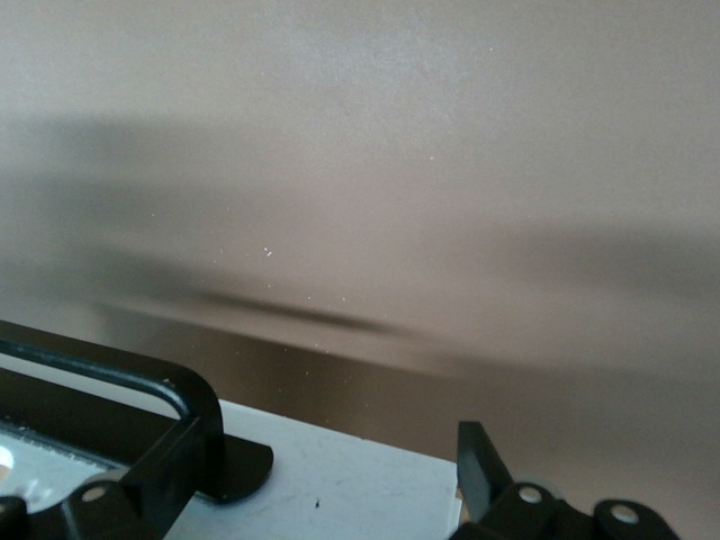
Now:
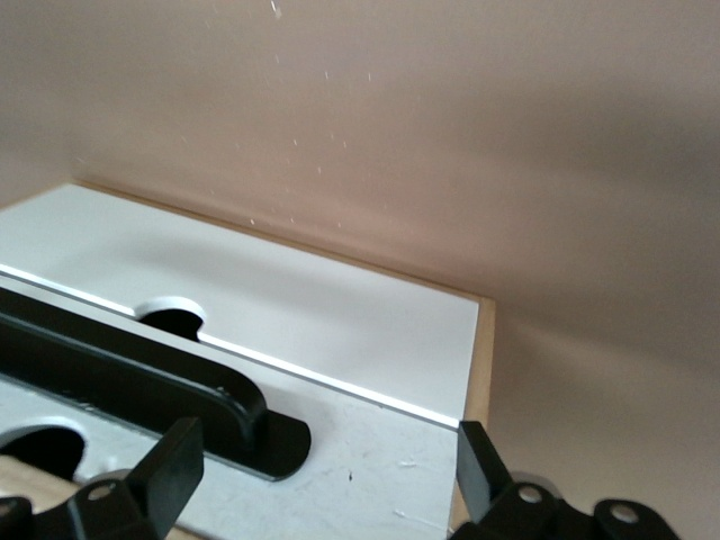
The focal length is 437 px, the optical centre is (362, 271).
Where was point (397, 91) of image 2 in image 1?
[368, 311]
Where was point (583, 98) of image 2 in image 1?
[523, 316]
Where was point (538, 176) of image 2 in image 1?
[498, 380]
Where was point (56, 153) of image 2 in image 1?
hidden
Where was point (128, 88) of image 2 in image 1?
[151, 307]
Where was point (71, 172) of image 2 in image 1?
hidden
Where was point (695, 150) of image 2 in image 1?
[631, 357]
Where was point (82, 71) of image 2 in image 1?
[117, 295]
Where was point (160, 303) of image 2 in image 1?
hidden
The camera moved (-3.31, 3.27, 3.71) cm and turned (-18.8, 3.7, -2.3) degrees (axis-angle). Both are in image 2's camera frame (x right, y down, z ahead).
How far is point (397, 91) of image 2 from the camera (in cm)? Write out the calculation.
Same point in image 1: (368, 311)
Lens distortion: small
Corrected for the turn = (368, 311) rotated by (18.8, -3.7, 2.3) degrees = (341, 165)
Shift in y = 165 − 91 = 74 px
Pixels from centre = 165 − 271 = -106 px
Depth = (focal length × move down − pixels from centre × move ahead) ÷ shift = (437 × 3.27 − (-106) × 3.71) ÷ 74 = (1428.99 − (-393.26)) ÷ 74 = 1822.25 ÷ 74 = 24.6 cm
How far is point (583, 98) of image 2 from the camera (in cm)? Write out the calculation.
Same point in image 1: (523, 316)
Lens distortion: small
Corrected for the turn = (523, 316) rotated by (18.8, -3.7, 2.3) degrees = (495, 177)
Shift in x = 495 − 583 = -88 px
Pixels from centre = 495 − 362 = 133 px
Depth = (focal length × move right − pixels from centre × move ahead) ÷ shift = (437 × (-3.31) − 133 × 3.71) ÷ (-88) = (-1446.47 − 493.43) ÷ (-88) = -1939.9 ÷ (-88) = 22.0 cm
